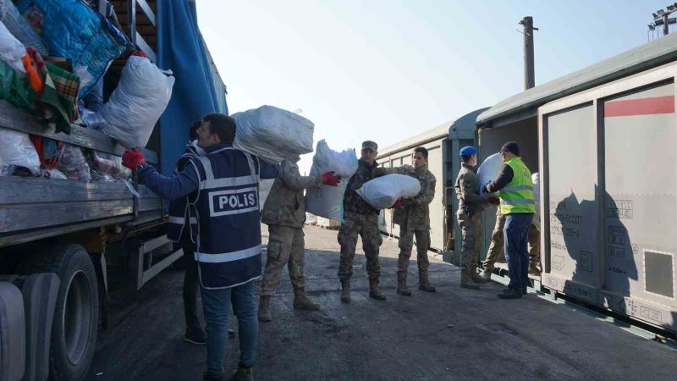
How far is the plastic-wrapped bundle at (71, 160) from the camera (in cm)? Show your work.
Edges: (73, 145), (73, 179)
Real size ~ 19.4 cm
Size in pixels = 179 - 145 = 34 px
Focal length ~ 470 px
Distance from the camera = focal length * real size / size in pixels = 470 * 19.4 / 34 = 268.2 cm
